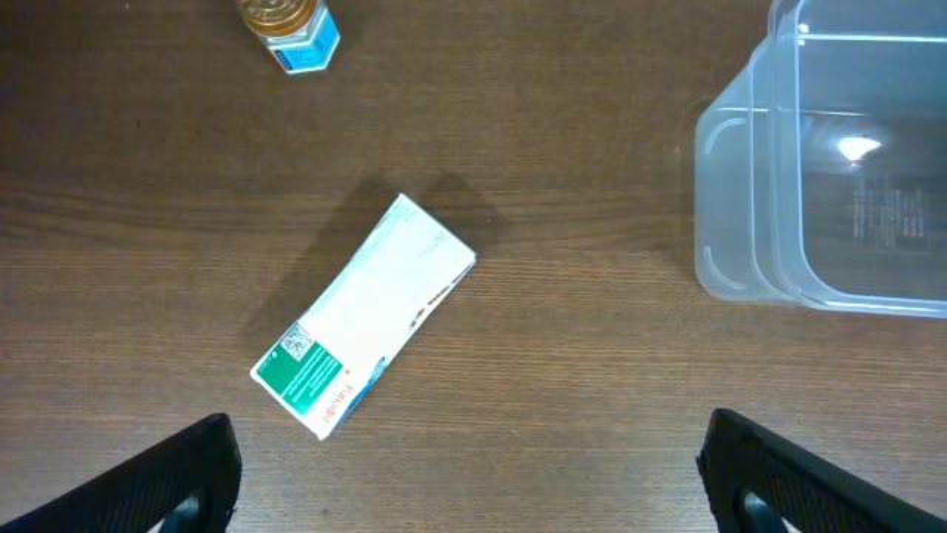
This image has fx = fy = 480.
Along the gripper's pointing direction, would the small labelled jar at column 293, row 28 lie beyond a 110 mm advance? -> Yep.
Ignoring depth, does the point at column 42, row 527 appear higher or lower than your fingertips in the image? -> Lower.
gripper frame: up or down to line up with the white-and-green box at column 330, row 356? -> Down.
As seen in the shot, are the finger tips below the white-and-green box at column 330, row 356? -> Yep.
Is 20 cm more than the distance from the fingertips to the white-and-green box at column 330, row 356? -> Yep.
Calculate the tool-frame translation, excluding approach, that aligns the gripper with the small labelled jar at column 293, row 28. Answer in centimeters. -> 9.5 cm left / 7.5 cm up.
